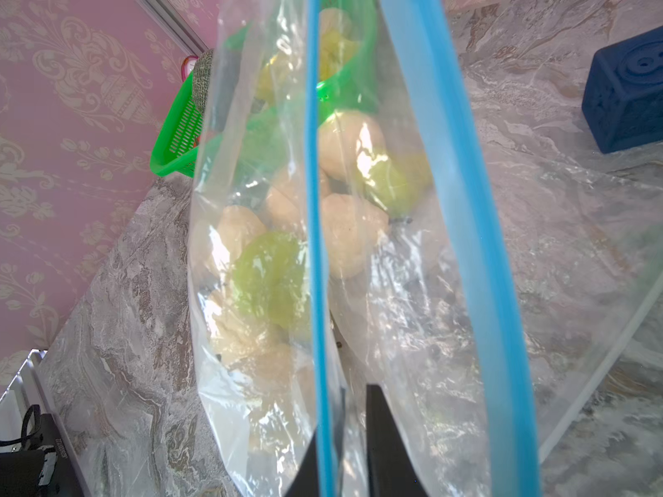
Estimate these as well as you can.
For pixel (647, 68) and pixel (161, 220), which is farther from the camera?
Pixel (161, 220) is further away.
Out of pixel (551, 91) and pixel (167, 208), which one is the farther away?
Pixel (167, 208) is the more distant one.
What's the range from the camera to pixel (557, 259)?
Its depth is about 20.2 centimeters.
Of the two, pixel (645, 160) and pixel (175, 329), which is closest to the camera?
Pixel (645, 160) is in front.
